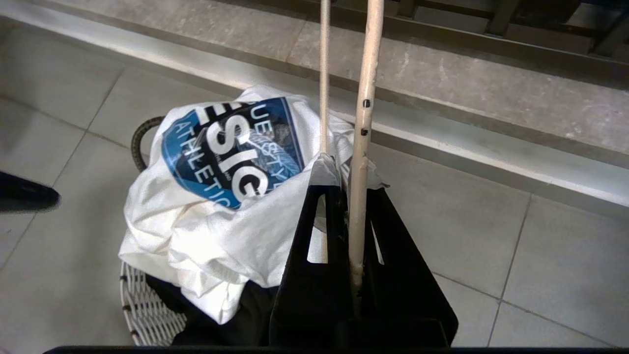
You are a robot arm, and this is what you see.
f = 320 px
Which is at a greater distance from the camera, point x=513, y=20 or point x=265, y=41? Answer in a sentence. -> Comparing point x=513, y=20 with point x=265, y=41, the object at greater depth is point x=265, y=41.
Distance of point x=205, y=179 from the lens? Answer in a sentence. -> The distance between the lens and point x=205, y=179 is 33.2 cm.
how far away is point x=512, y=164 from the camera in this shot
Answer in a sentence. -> The distance between the lens and point x=512, y=164 is 62.1 cm.
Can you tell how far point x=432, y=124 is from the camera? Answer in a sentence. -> Measured from the camera, point x=432, y=124 is 60.8 cm away.
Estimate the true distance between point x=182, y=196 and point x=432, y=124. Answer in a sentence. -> The 3D distance between point x=182, y=196 and point x=432, y=124 comes to 46.8 cm.
